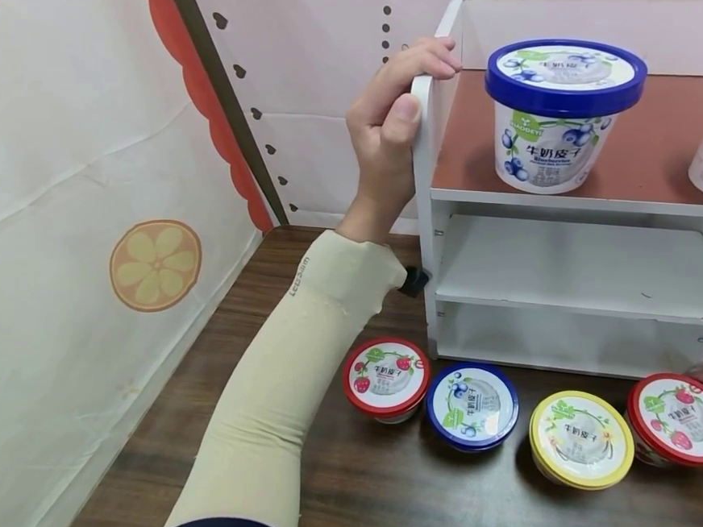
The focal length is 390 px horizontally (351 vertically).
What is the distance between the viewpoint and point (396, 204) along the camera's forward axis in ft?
1.035

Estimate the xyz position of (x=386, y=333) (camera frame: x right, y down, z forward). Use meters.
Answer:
(0.051, 0.111, 0.568)

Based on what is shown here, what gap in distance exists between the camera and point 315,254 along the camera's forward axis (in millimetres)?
325

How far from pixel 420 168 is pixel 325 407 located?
14.49 inches

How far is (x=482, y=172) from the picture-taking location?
0.954 feet

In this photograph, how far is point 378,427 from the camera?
475 millimetres

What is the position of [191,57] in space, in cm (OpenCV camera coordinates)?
(-19.4, -28.6, 53.8)

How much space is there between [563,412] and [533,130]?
314 mm

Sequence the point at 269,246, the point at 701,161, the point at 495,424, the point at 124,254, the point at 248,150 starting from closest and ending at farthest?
the point at 701,161 → the point at 495,424 → the point at 124,254 → the point at 248,150 → the point at 269,246

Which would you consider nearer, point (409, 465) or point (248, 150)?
point (409, 465)

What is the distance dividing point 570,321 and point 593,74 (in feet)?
1.294

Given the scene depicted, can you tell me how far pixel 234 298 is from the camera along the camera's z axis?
0.684 metres

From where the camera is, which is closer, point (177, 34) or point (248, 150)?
point (177, 34)

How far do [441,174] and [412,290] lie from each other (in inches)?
4.98

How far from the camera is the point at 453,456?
1.430ft

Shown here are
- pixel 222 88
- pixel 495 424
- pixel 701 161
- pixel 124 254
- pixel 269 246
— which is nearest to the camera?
pixel 701 161

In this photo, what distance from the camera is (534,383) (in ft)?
1.572

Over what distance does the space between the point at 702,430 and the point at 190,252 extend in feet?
2.127

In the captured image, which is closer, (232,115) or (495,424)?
(495,424)

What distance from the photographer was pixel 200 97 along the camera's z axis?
57.2 centimetres

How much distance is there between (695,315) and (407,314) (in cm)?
36.2

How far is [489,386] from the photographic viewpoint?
40.1cm

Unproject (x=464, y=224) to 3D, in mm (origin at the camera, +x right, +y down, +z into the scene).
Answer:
(137, -53, 462)
